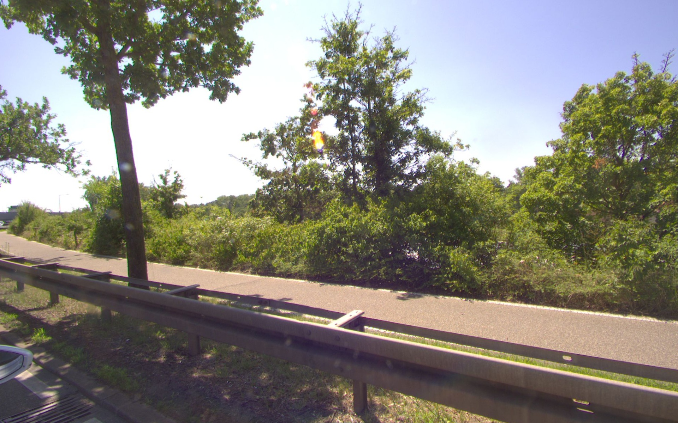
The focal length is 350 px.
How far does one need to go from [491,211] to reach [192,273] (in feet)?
22.8

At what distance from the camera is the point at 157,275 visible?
27.7ft

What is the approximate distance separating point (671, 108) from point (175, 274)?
10.3 m

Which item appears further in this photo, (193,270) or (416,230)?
(193,270)

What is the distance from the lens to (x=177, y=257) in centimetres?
1022

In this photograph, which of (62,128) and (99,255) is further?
(62,128)

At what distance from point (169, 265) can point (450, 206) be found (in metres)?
7.85

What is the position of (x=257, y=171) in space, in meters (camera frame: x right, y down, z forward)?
(-4.07, -2.25, 17.32)

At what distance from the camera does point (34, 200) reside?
94.8 feet

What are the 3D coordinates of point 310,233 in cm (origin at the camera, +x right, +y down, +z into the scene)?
(-68, 36, 827)

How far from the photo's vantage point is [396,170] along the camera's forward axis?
8.17 m

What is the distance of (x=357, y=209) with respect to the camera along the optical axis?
7.27 metres

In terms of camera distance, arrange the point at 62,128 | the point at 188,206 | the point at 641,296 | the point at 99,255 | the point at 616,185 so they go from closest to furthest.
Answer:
1. the point at 641,296
2. the point at 616,185
3. the point at 99,255
4. the point at 62,128
5. the point at 188,206

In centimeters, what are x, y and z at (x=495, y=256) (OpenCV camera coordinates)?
(275, 65, 612)

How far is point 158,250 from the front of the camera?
429 inches

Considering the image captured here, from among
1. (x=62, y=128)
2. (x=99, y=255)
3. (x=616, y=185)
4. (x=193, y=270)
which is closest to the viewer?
(x=616, y=185)

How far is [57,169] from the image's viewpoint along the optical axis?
12290 millimetres

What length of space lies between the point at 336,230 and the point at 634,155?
21.2ft

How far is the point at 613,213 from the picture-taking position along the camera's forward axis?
294 inches

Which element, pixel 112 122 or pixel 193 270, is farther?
pixel 193 270

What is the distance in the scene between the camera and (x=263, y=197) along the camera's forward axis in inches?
627

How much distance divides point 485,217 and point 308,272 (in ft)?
11.9

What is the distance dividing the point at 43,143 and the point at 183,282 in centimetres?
957
